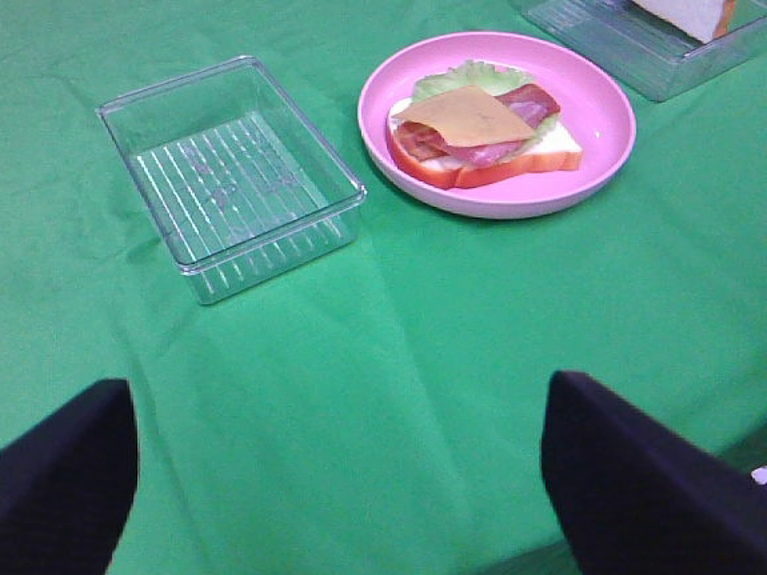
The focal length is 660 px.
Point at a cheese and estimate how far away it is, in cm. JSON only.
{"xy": [468, 116], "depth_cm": 50.7}
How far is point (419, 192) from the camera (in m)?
0.475
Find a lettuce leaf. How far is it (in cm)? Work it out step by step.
Pixel: (480, 74)
Endpoints: (416, 83), (527, 74)
Size in the image = sqrt((527 - 416)^2 + (83 - 74)^2) = 111 px
Actual size: about 9.2 cm
Distance from the camera = focal length * actual size / size in the image = 660 * 9.2 / 111 = 54.7 cm
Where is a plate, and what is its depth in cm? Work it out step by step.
Pixel: (599, 120)
Endpoints: (359, 124), (635, 124)
Size in the image = 635 - 359 = 276 px
Actual size: about 20.7 cm
Distance from the camera = focal length * actual size / size in the image = 660 * 20.7 / 276 = 49.5 cm
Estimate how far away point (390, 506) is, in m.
0.350
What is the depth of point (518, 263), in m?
0.454
